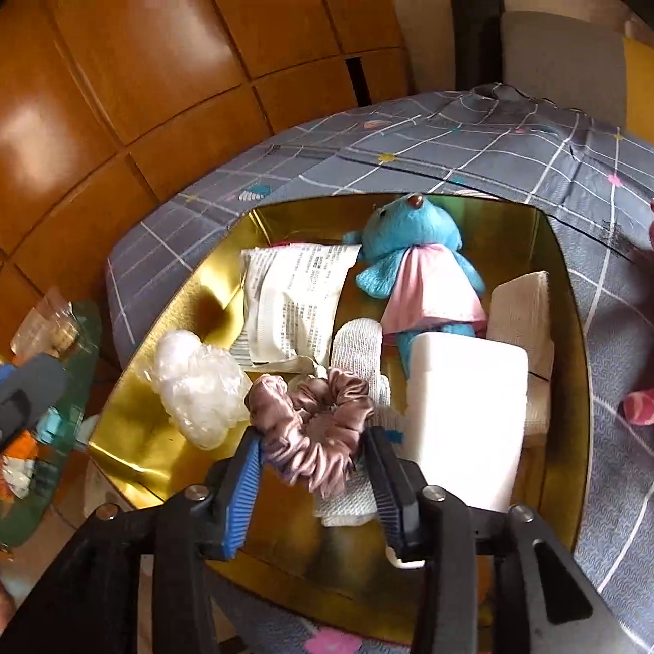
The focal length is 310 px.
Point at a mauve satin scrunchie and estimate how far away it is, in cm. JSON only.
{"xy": [316, 428], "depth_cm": 12.7}
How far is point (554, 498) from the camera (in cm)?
9.7
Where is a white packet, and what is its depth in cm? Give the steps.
Pixel: (296, 302)
Edges: (244, 305), (336, 309)
Span in the image = sqrt((336 - 244)^2 + (309 - 305)^2) = 92 px
True span ≈ 5.9 cm
Distance = focal length * true span / span in the image = 310 * 5.9 / 92 = 19.9 cm
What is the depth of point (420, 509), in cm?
7.2
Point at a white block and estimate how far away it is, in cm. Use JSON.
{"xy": [466, 408], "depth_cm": 11.2}
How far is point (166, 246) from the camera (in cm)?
41.4
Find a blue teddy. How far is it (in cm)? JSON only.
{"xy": [411, 252], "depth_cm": 18.5}
